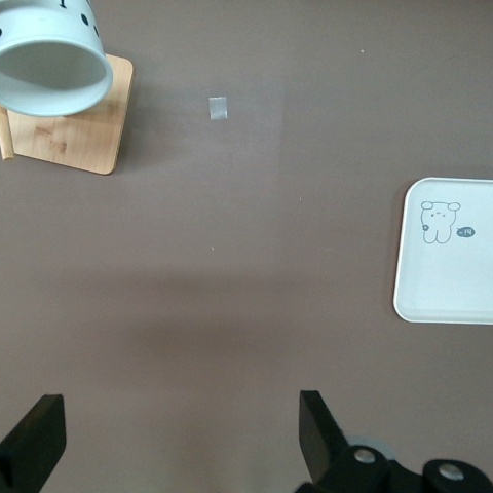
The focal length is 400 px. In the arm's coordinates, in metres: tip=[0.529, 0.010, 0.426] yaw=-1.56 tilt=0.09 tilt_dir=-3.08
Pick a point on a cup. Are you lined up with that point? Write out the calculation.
Cup: at (48, 61)
Where the gripper would land: (201, 241)
Gap right in the image ≈ -0.117 m
Gap up in the image ≈ 0.188 m
Image right, in the arm's axes = (cos(yaw), sin(yaw)) = (cos(-1.56), sin(-1.56)) = (0.011, -1.000)
Image up, in the arm's axes = (-sin(yaw), cos(yaw)) = (1.000, 0.011)
Move = gap right × image right + gap up × image up = -0.117 × (0.011, -1.000) + 0.188 × (1.000, 0.011) = (0.187, 0.119) m
New position = tip + move = (0.529, 0.010) + (0.187, 0.119) = (0.716, 0.129) m
Distance to move = √(0.187² + 0.119²) = 0.222 m
Lined up (within 0.02 m)? 0.222 ≥ 0.02, so no
